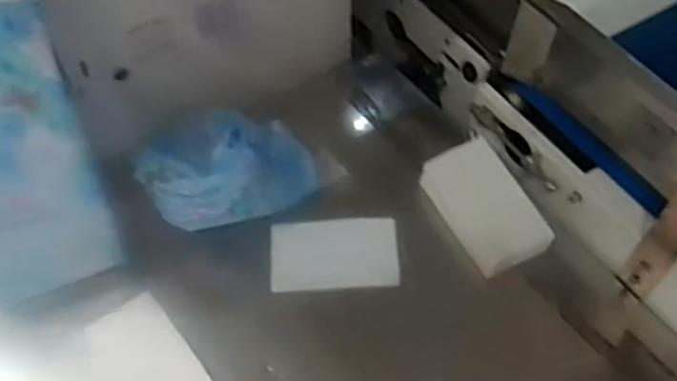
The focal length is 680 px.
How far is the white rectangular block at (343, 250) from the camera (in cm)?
84.1
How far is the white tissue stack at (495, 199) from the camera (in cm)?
82.8
